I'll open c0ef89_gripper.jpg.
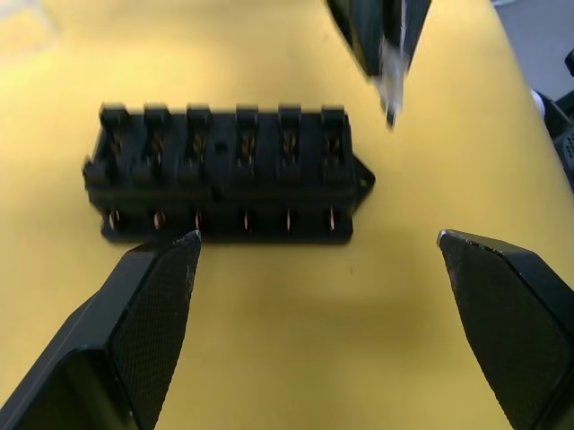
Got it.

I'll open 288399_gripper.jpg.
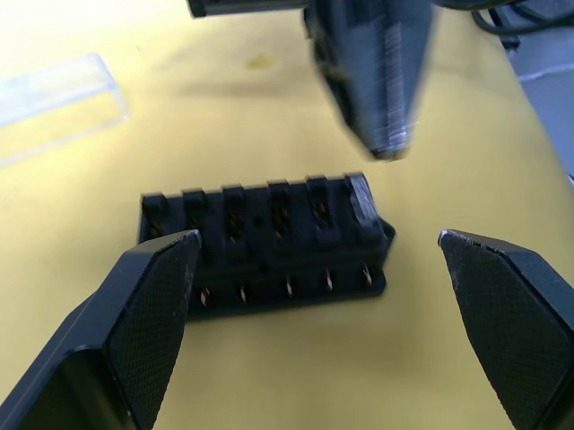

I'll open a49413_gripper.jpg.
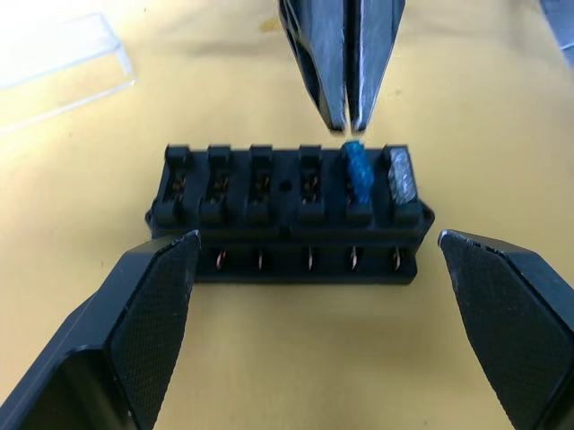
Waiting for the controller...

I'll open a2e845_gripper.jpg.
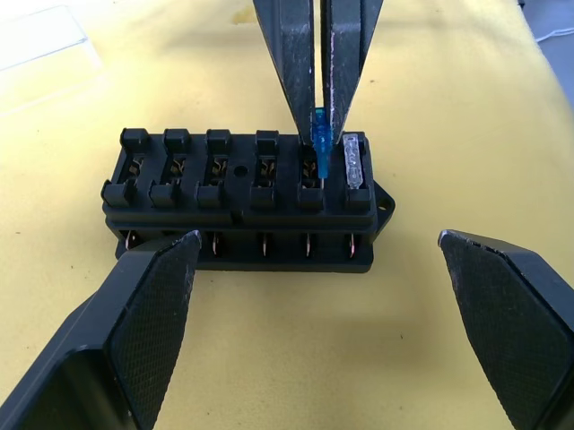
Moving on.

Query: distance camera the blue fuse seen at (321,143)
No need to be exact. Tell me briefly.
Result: I'd estimate 10 cm.
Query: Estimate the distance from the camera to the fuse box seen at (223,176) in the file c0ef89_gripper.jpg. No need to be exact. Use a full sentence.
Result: The camera is 12 cm from the fuse box seen at (223,176) in the file c0ef89_gripper.jpg.
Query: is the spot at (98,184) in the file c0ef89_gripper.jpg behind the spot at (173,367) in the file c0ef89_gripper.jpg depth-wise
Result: Yes.
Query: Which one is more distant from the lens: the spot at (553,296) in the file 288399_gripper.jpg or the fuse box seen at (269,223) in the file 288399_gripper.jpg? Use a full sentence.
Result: I think the fuse box seen at (269,223) in the file 288399_gripper.jpg.
